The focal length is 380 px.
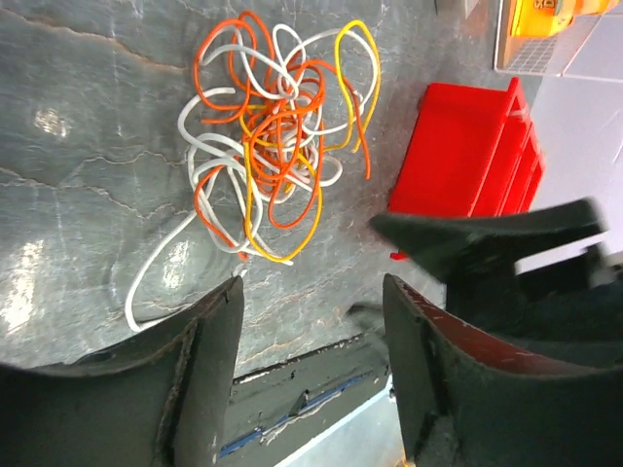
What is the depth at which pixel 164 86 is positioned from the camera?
16.3 centimetres

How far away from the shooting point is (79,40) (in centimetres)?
13.4

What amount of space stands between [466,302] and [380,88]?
0.566 feet

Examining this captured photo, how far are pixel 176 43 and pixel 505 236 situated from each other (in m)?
0.193

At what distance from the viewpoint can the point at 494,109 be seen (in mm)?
318

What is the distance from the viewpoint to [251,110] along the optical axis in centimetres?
20.2

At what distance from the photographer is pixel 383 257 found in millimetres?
408

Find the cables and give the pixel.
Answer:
(274,146)

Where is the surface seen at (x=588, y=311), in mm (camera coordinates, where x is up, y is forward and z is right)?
(-38, 183, 131)

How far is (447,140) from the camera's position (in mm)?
343

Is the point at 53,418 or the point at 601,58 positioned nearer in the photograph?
the point at 53,418

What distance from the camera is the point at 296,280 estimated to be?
0.293 metres

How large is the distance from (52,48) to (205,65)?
0.062 m

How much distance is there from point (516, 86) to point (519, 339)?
21.7cm

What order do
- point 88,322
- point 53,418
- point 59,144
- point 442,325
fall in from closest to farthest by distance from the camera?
point 53,418
point 442,325
point 59,144
point 88,322

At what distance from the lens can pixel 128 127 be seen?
0.517 ft

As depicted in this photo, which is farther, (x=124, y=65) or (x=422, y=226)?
(x=422, y=226)

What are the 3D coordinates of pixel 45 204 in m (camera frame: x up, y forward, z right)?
(0.011, 0.143, -0.103)
